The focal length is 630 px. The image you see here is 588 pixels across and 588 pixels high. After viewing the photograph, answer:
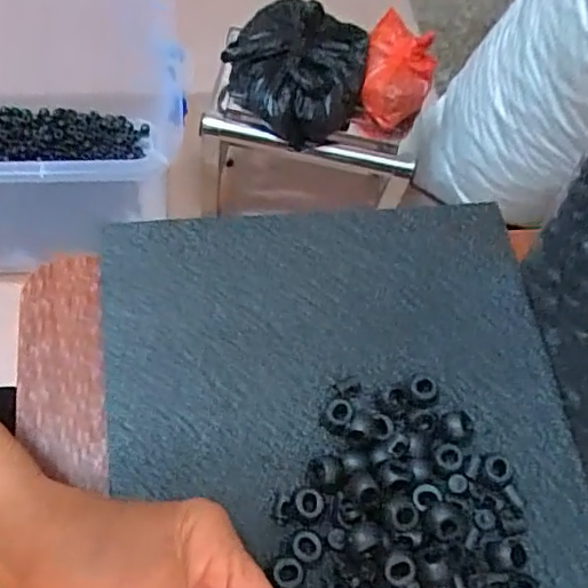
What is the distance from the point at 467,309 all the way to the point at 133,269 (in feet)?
0.649

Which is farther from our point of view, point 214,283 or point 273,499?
point 214,283

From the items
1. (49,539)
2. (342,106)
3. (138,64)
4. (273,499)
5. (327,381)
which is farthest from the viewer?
(138,64)

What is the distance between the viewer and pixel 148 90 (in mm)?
1105

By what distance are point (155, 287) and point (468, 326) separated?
0.603ft

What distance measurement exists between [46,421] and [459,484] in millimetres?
218

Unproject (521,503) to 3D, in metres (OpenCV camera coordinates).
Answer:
(0.115, 0.108, 0.326)

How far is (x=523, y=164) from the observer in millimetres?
917

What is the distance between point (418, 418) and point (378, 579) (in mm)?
85

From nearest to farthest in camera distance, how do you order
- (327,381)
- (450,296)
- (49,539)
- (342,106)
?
(49,539) → (327,381) → (450,296) → (342,106)

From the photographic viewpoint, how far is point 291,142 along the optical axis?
854 millimetres

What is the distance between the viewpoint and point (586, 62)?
720 millimetres

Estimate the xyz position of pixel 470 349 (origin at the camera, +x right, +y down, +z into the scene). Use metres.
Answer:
(0.100, 0.033, 0.371)

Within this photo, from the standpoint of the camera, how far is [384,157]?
0.887m

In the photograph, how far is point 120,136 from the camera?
1065 millimetres

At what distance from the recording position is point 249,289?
36.5cm

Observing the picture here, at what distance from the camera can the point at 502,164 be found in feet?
3.077

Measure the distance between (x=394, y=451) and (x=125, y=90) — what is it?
3.243 feet

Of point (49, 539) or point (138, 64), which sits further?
point (138, 64)

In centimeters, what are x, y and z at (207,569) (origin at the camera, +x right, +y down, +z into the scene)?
(-3.4, 10.7, 23.6)

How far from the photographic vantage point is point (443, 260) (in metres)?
0.397

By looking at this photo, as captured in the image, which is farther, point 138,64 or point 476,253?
point 138,64

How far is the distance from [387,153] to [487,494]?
2.088ft
